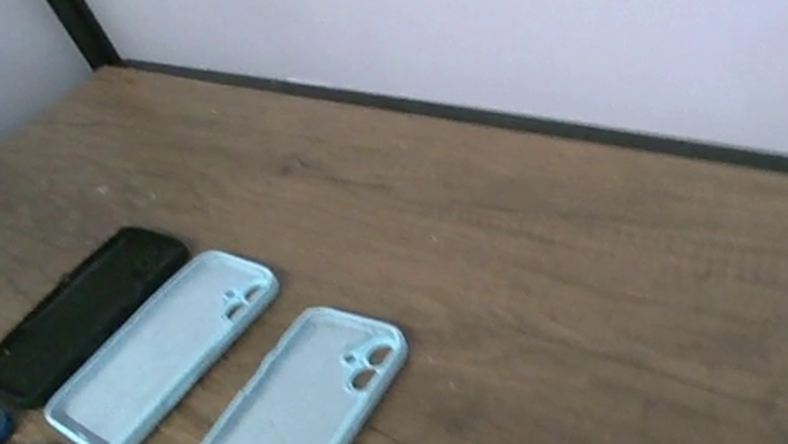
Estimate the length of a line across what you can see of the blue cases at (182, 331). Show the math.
True size ≈ 15.4 cm
Endpoints: (73, 441), (253, 261)
Apparent size = √((253 - 73)² + (441 - 261)²) = 255 px
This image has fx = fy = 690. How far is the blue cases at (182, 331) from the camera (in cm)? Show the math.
Distance = focal length · true size / apparent size = 690 · 15.4 / 255 = 41.7 cm
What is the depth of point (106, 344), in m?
0.457
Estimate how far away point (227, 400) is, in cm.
40.5
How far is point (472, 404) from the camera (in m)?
0.365
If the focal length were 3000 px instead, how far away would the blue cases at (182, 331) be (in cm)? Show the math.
Distance = focal length · true size / apparent size = 3000 · 15.4 / 255 = 181.2 cm
